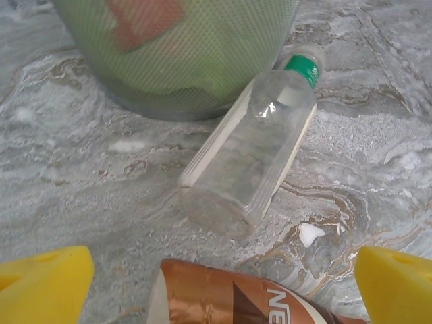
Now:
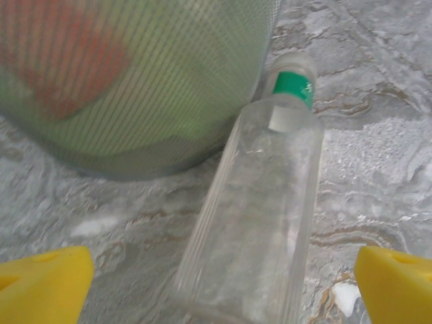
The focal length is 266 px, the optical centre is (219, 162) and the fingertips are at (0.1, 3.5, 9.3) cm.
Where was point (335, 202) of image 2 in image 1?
[318, 167]
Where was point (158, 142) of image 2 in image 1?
[187, 89]
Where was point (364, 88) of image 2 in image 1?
[368, 86]
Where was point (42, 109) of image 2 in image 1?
[115, 40]
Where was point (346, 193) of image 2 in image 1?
[329, 162]
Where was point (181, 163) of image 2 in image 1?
[201, 112]
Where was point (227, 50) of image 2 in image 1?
[251, 21]
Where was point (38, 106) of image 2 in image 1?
[114, 37]
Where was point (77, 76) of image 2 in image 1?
[147, 17]
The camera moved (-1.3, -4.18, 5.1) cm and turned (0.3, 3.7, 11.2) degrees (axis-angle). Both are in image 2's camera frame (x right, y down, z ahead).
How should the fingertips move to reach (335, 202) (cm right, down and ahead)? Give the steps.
Same point in image 1: (318, 167)
Lens distortion: small
Without the rotation = (318, 167) rotated by (-0.3, -3.7, -11.2) degrees = (298, 151)
Parallax in y = 151 - 202 = -51 px
Pixels from centre = 151 - 162 = -11 px
Depth = (focal length * move down - pixels from centre * move ahead) / parallax = (266 * (-4.18) - (-11) * 5.1) / (-51) = (-1111.88 - (-56.1)) / (-51) = -1055.78 / (-51) = 20.7 cm
Right of the camera ~ 9.1 cm
Down from the camera ~ 3.2 cm
From the fingertips = (right, down, depth) - fingertips = (9.1, 3.2, 20.7) - (0.1, 3.5, 9.3) = (9.0, -0.3, 11.4) cm
Between the fingers? no
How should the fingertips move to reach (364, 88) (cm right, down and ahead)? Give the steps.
Same point in image 1: (368, 86)
Lens distortion: small
Without the rotation = (368, 86) rotated by (-0.3, -3.7, -11.2) degrees = (329, 65)
Parallax in x = 329 - 364 = -35 px
Pixels from centre = 329 - 219 = 110 px
Depth = (focal length * move right - pixels from centre * move ahead) / parallax = (266 * (-1.3) - 110 * 5.1) / (-35) = (-345.8 - 561) / (-35) = -906.8 / (-35) = 25.9 cm
Right of the camera ~ 14.4 cm
Down from the camera ~ -7.3 cm
From the fingertips = (right, down, depth) - fingertips = (14.4, -7.3, 25.9) - (0.1, 3.5, 9.3) = (14.3, -10.8, 16.6) cm
Between the fingers? no
